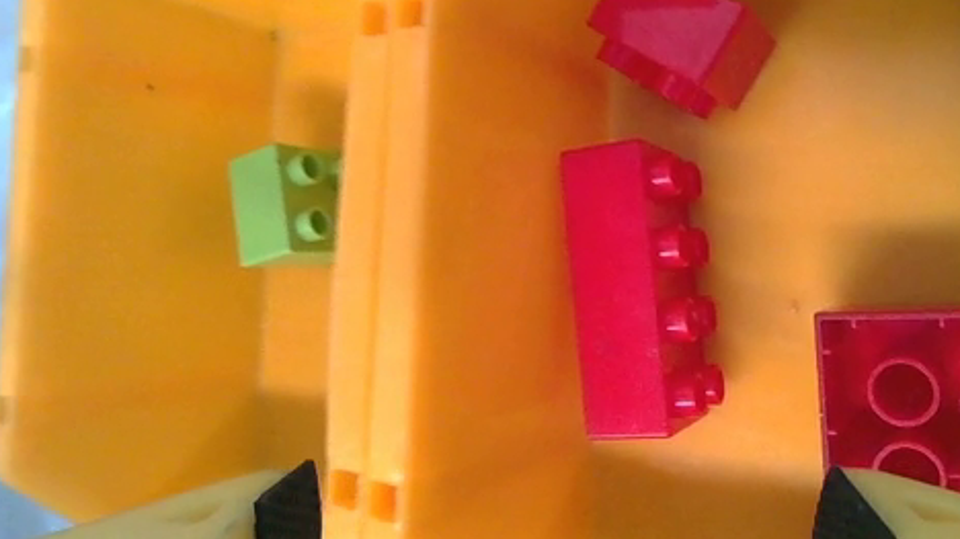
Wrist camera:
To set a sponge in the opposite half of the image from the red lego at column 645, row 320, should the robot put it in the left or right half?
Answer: left
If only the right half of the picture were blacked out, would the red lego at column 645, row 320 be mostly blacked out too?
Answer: yes
